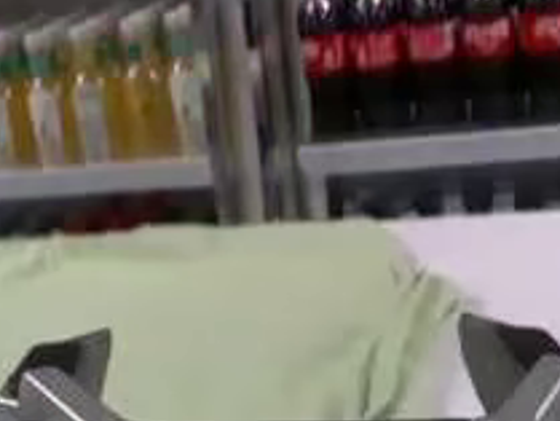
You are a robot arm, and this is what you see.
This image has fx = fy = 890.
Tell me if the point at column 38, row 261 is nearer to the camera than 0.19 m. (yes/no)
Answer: no
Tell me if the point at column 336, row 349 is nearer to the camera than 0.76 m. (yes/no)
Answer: yes
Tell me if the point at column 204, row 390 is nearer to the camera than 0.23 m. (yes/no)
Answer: no
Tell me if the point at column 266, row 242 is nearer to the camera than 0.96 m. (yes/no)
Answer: yes
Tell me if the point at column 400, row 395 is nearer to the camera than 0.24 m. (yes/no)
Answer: no
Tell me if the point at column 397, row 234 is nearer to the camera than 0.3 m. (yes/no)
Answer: no
